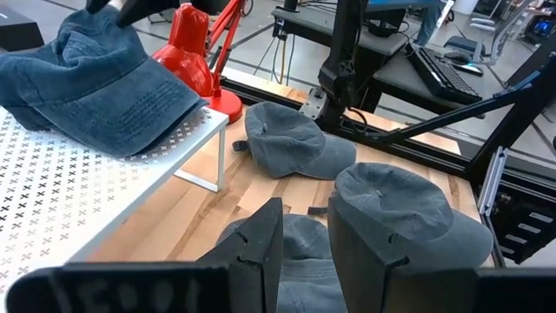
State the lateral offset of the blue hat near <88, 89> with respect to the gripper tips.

left: 21.6 centimetres

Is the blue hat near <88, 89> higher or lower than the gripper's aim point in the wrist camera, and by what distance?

up: 2.3 centimetres

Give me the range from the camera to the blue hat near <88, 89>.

approx. 29.6 centimetres

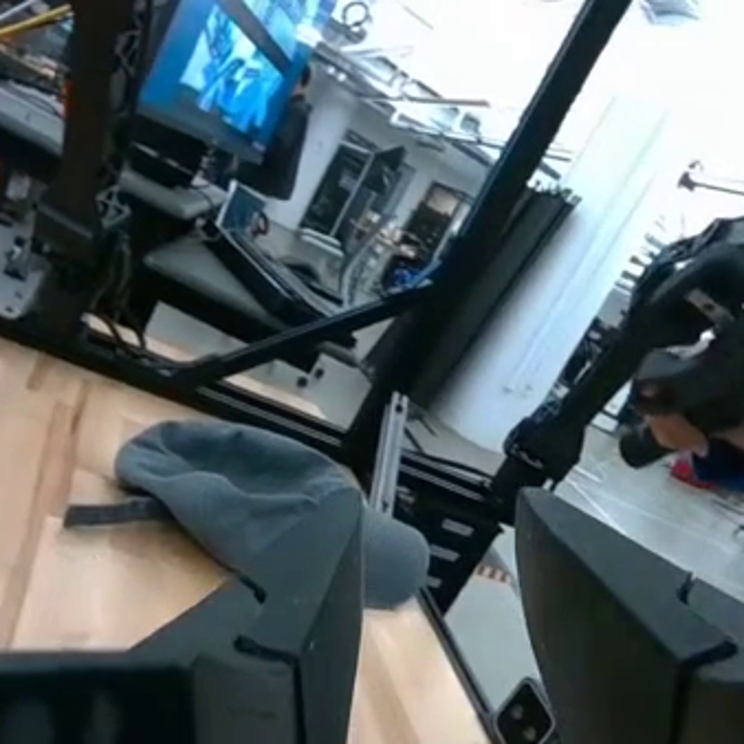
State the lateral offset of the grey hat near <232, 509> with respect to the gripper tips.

left: 10.6 centimetres

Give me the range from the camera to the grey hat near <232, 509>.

approx. 46.3 centimetres

